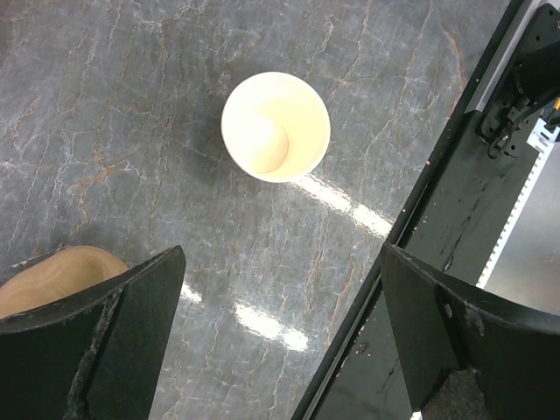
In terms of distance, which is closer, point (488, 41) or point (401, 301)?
point (401, 301)

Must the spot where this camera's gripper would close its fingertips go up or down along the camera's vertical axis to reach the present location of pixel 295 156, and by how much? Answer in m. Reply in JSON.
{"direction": "up", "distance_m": 0.073}

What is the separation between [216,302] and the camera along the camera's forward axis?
0.358m

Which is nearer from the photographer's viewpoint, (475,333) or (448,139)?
(475,333)

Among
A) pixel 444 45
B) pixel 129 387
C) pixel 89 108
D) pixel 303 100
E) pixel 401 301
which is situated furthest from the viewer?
pixel 444 45

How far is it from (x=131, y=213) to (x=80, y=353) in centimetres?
28.4

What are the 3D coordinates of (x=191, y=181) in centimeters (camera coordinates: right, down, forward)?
(-9.5, -3.0, 34.8)

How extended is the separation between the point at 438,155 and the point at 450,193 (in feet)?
0.163

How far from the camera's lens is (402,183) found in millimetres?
405

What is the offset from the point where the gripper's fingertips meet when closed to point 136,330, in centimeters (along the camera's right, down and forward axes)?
(-4.2, 1.7, -4.9)

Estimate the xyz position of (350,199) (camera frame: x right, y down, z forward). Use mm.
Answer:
(74, -13, 391)

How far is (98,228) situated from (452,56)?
17.61 inches

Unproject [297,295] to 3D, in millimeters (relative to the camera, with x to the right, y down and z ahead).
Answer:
(14, 93, 379)

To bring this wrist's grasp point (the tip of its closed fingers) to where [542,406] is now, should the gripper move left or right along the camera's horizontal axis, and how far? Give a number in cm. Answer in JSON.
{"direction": "right", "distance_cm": 4.7}

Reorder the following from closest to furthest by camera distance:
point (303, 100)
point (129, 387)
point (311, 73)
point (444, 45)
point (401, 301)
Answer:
point (129, 387) < point (401, 301) < point (303, 100) < point (311, 73) < point (444, 45)

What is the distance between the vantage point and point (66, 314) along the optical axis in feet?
0.251

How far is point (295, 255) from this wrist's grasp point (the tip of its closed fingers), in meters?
0.230

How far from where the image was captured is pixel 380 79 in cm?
39.5

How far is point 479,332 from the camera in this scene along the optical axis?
7.4cm

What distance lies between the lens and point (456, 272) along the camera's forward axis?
424mm

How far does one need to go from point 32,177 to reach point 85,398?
1.026 feet

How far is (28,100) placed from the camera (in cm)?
31.1

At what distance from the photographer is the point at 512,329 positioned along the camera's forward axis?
6.3 centimetres

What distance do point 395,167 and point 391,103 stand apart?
75mm

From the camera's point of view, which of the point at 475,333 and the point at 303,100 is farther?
the point at 303,100

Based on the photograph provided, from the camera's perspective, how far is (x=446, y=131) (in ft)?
1.393
